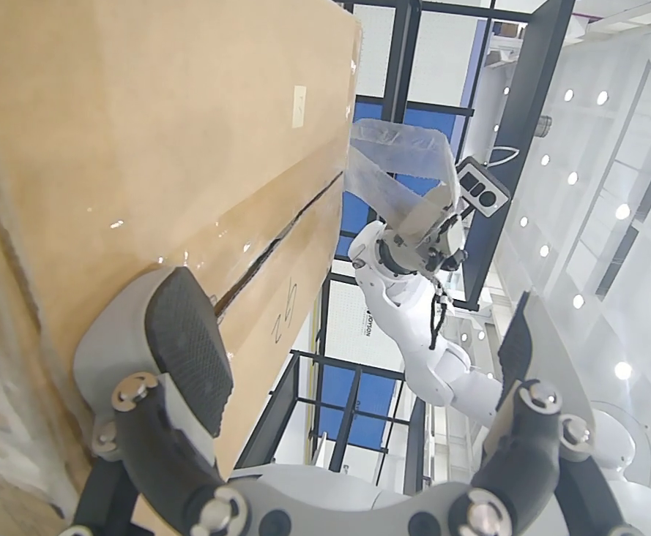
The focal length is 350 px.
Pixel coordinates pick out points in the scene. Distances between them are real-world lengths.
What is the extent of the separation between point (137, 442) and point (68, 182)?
0.053 m

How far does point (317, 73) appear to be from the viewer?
0.706 feet

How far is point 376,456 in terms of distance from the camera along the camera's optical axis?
150.52 inches

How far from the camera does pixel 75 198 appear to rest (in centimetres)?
7.2

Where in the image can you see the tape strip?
(389, 164)

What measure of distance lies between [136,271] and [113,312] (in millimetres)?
14

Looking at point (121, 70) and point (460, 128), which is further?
point (460, 128)

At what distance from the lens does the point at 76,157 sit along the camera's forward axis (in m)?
0.070

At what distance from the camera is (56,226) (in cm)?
6.9

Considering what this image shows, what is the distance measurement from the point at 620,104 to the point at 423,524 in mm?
6053

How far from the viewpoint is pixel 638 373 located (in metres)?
3.858

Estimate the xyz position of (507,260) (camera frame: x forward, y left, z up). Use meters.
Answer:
(5.982, -3.233, 0.135)

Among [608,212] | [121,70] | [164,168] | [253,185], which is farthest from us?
[608,212]

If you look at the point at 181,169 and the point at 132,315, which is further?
the point at 181,169

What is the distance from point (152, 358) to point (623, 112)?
5.984 meters

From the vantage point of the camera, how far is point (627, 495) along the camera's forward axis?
377 millimetres

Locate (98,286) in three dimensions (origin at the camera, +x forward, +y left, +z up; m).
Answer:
(0.083, 0.052, -0.004)

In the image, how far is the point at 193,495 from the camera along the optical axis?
6.4 cm
